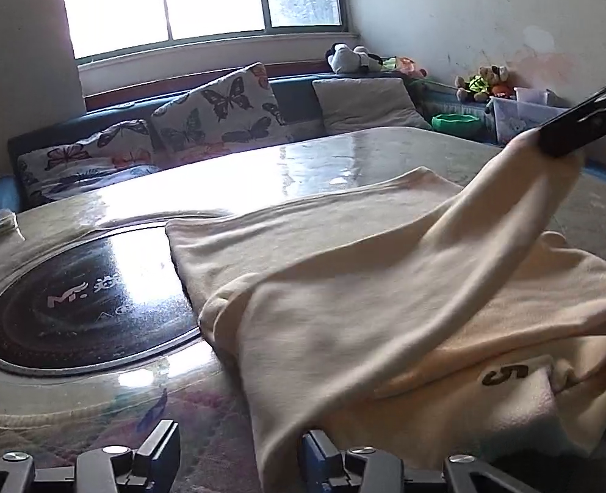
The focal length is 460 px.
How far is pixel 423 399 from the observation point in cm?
16.9

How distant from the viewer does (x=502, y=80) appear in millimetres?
2215

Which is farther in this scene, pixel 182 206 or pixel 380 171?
pixel 380 171

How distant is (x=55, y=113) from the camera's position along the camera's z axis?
73.24 inches

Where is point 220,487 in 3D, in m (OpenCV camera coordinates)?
(-0.030, 0.090, 0.152)

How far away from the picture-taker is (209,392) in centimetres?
20.6

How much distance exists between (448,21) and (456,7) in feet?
0.39

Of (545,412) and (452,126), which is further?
(452,126)

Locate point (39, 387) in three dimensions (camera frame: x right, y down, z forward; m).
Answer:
(-0.146, 0.075, 0.213)

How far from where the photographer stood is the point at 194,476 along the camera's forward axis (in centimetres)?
15.7

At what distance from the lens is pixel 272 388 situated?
168 millimetres

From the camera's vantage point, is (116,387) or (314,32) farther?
(314,32)

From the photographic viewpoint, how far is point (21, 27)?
1.64 m

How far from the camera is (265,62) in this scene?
294.4cm

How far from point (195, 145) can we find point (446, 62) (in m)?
1.66

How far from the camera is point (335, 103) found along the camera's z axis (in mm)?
2360

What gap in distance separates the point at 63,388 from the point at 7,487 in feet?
0.55

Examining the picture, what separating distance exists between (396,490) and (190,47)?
9.846ft

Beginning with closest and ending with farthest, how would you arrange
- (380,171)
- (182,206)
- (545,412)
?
(545,412) → (182,206) → (380,171)

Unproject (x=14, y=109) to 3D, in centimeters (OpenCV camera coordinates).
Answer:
(-128.8, -69.8, 174.0)

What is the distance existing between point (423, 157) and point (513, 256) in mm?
458

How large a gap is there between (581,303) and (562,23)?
229.3 cm

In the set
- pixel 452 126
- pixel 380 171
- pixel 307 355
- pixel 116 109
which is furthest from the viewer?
pixel 452 126
